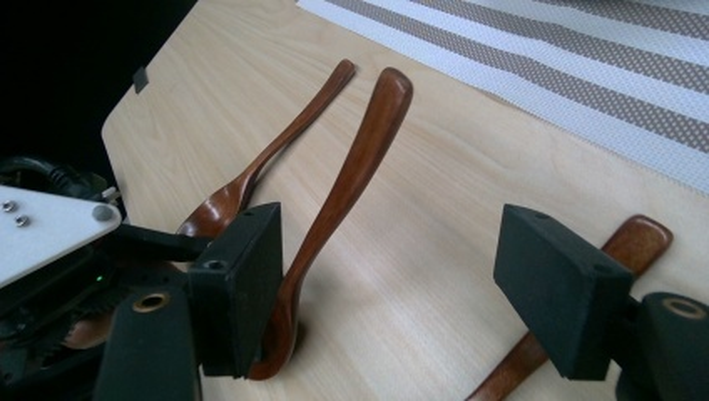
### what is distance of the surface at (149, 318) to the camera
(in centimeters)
The surface at (149, 318) is at a depth of 6.0 cm.

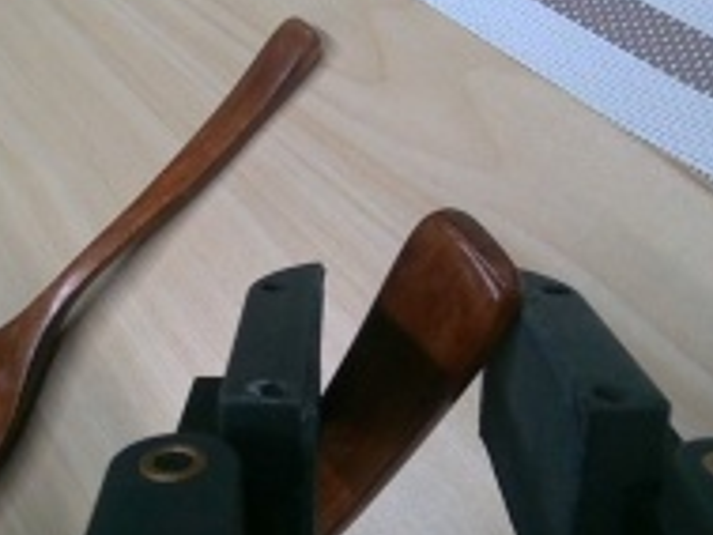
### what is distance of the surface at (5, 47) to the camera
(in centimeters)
The surface at (5, 47) is at a depth of 28.5 cm.

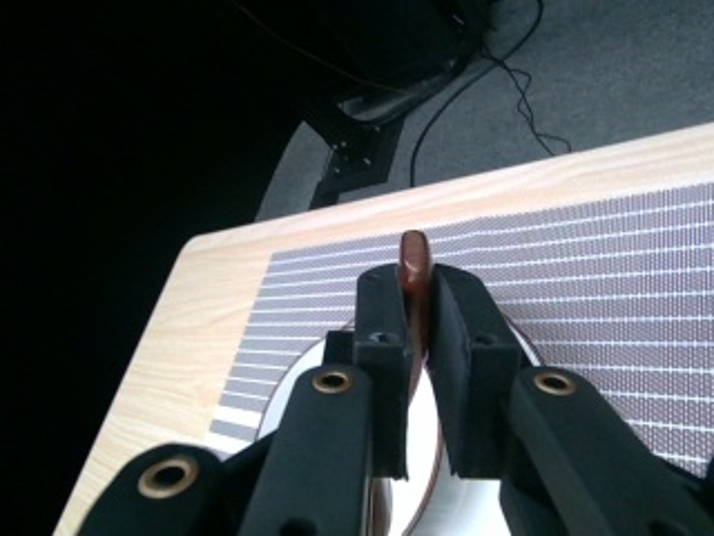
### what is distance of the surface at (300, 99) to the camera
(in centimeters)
The surface at (300, 99) is at a depth of 143.3 cm.

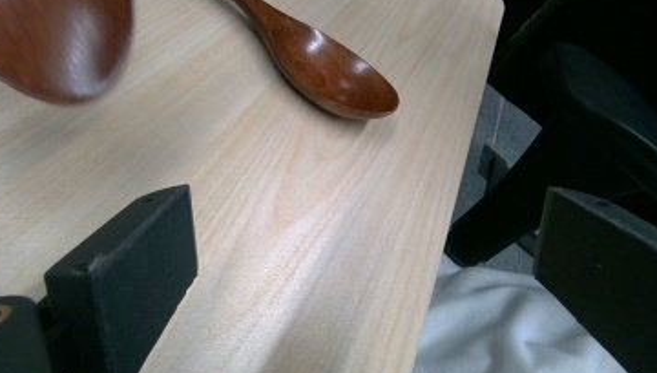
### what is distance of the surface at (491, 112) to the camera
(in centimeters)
The surface at (491, 112) is at a depth of 171.9 cm.

